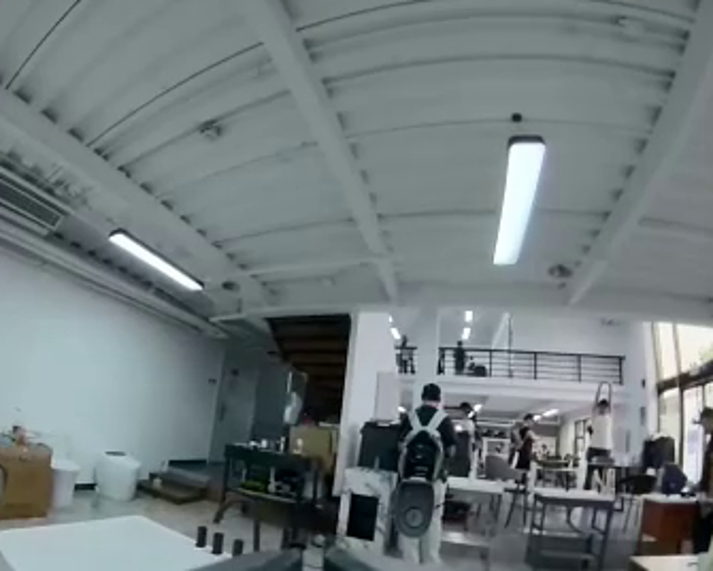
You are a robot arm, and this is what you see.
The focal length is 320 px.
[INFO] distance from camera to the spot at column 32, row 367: 7.7ft.
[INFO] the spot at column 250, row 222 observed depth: 9.5ft.
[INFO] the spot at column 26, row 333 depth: 7.8ft.
